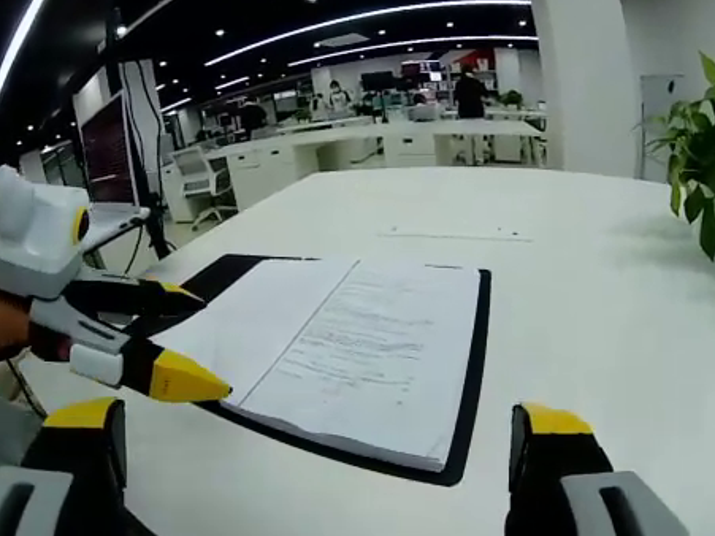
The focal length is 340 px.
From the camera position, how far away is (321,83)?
18.340 feet

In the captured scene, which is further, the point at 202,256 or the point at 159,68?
the point at 159,68

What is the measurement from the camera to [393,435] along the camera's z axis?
0.23 meters

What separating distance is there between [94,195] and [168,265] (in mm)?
333

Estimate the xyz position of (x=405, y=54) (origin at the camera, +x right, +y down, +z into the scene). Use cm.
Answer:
(106.2, -412.4, 554.1)

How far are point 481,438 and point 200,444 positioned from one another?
0.24m

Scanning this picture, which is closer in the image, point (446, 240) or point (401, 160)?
point (446, 240)

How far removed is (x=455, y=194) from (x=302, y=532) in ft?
2.53

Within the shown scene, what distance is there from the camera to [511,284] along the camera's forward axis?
414 mm

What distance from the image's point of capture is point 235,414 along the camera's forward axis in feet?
0.90

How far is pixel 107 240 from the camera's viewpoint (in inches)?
18.83

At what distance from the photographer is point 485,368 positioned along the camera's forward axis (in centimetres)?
29.4

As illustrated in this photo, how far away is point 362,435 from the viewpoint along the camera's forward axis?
0.23 metres

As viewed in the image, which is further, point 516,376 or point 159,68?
point 159,68

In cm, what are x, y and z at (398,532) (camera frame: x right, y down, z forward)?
(3.4, 17.3, 17.0)

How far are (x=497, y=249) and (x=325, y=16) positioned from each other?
5360 millimetres

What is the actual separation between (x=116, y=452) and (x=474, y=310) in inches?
14.24

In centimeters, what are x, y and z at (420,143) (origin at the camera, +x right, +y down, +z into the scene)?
(47.9, -89.5, 228.9)

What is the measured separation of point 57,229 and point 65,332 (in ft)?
0.20

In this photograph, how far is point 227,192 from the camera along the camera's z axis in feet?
10.67

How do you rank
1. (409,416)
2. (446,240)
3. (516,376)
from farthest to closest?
1. (446,240)
2. (516,376)
3. (409,416)

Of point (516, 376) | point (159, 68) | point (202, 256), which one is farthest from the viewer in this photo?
point (159, 68)

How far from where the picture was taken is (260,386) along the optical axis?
29.4 cm
